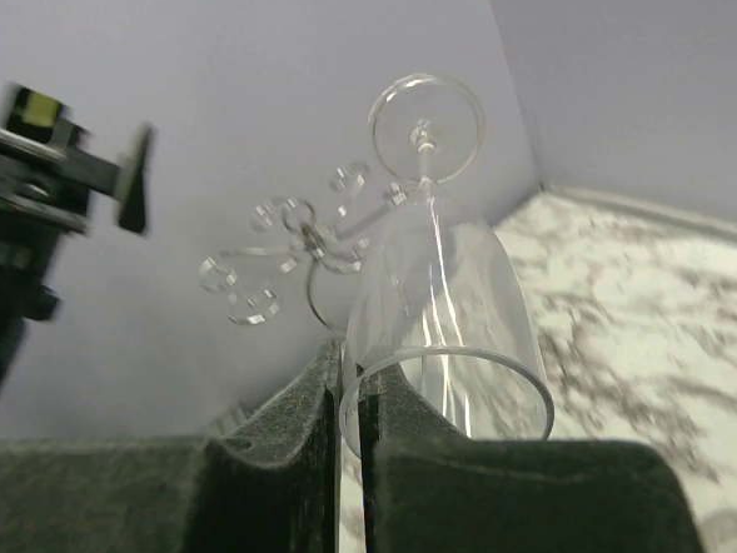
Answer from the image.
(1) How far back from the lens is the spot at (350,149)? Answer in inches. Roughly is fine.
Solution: The camera is 32 in from the spot at (350,149).
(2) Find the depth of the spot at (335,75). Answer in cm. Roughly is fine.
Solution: 76 cm from the camera.
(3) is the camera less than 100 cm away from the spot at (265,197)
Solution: Yes
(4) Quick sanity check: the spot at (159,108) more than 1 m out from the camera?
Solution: No
